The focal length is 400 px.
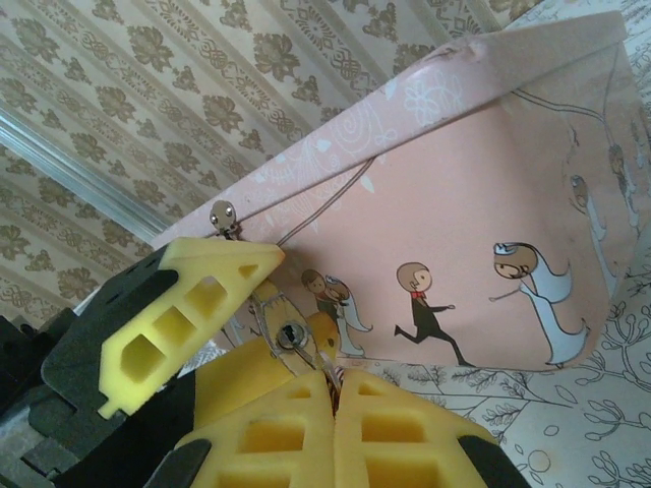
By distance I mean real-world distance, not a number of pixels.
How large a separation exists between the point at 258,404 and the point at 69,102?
81.0 centimetres

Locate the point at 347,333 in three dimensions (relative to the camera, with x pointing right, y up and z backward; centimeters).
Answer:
(0.7, -3.4, -15.1)

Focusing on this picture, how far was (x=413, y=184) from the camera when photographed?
0.100 m

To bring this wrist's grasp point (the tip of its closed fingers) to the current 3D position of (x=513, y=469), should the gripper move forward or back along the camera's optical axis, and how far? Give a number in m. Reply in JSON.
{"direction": "back", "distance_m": 0.037}

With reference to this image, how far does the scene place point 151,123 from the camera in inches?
27.12

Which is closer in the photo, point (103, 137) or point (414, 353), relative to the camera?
point (414, 353)

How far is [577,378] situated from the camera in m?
0.176

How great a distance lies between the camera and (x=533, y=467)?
0.167m

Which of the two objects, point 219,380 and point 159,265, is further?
point 219,380

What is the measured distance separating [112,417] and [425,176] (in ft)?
0.326

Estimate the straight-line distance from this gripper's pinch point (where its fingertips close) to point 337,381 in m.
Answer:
0.011

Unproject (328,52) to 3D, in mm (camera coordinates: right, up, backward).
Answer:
(-1, 259, -534)

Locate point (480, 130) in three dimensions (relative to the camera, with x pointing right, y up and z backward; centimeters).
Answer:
(3.3, 2.4, -8.6)

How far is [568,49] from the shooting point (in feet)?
0.363

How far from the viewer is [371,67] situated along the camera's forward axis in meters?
0.535

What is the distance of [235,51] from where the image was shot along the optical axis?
22.13 inches

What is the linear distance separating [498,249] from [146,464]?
12.5cm

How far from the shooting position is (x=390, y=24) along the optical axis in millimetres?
493

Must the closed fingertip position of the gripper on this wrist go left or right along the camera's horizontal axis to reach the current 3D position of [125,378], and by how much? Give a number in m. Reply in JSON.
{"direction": "left", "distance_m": 0.053}

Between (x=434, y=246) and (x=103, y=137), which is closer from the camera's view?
(x=434, y=246)

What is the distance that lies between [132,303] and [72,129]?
2.618 ft

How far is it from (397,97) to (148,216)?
87.1 centimetres

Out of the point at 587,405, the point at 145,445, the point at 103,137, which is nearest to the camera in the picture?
the point at 145,445

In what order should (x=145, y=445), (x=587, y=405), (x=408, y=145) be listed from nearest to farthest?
(x=408, y=145), (x=145, y=445), (x=587, y=405)

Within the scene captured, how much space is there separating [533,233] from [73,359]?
114 mm

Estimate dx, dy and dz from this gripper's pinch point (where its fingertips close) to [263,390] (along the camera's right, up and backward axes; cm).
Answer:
(-2.2, -1.1, -3.2)

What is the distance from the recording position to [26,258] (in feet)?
2.306
